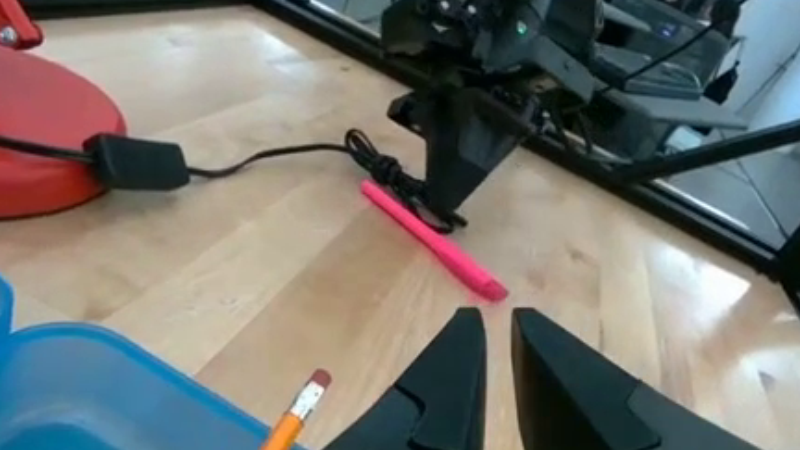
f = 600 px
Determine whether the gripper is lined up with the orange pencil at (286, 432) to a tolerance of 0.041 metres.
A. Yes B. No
B.
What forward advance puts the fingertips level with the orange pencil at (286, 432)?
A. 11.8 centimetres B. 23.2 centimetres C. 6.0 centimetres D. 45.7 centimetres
C.
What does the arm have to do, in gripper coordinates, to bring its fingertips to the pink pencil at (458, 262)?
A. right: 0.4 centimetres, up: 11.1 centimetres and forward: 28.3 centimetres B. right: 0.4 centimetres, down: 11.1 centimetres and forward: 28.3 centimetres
B.
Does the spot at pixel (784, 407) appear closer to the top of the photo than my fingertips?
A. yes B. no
B.
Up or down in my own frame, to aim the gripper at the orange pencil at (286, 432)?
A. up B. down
B.
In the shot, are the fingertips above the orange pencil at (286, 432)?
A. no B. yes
B.
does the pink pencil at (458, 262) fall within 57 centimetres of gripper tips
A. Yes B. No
A.
